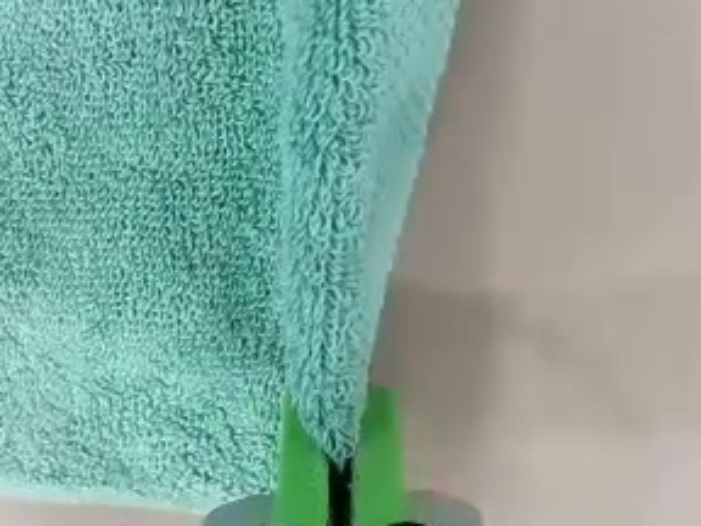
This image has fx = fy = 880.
How far away from the viewer does the surface at (x=200, y=242) sit?
Options: 93 mm | 239 mm | 149 mm
Answer: 149 mm
Does the surface at (x=208, y=415) sit beyond the 300 mm mark from the camera?
Options: No | Yes
Answer: No
What's the range from the camera to the surface at (x=118, y=400)?
Options: 236 mm | 336 mm | 165 mm
Answer: 165 mm
The surface at (x=166, y=493) is how far from the camera?
Options: 86 mm | 60 mm | 123 mm | 175 mm
Answer: 175 mm
How far from the surface at (x=200, y=242) is the surface at (x=485, y=300)?
Options: 29 mm | 52 mm
Answer: 52 mm
Looking at this photo, what's the depth of the surface at (x=619, y=351)?
Options: 42 mm | 21 mm | 83 mm | 164 mm
Answer: 164 mm
What distance separates the surface at (x=570, y=249) from the camera?
Options: 155 mm | 109 mm | 219 mm
Answer: 155 mm
How far into the scene is the surface at (x=485, y=300), counting from the camera?
Options: 159 mm | 627 mm | 316 mm | 80 mm
Answer: 159 mm
